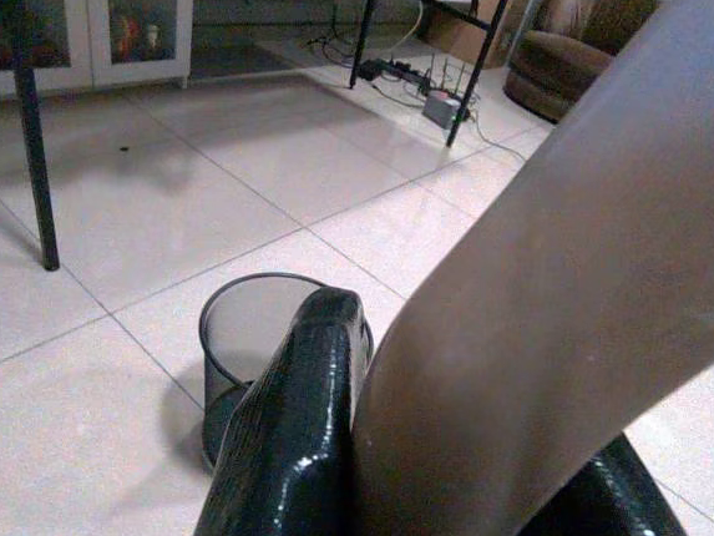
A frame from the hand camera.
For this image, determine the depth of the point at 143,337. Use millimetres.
888 millimetres from the camera.
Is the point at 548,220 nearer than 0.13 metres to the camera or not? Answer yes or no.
Yes.
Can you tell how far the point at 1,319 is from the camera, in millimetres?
Depth: 847 millimetres.
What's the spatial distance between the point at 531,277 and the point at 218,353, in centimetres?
I'd say 72.9 centimetres.
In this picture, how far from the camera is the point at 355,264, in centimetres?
119.2 centimetres from the camera.
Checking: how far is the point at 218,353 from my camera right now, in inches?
It's roughly 29.5 inches from the lens.
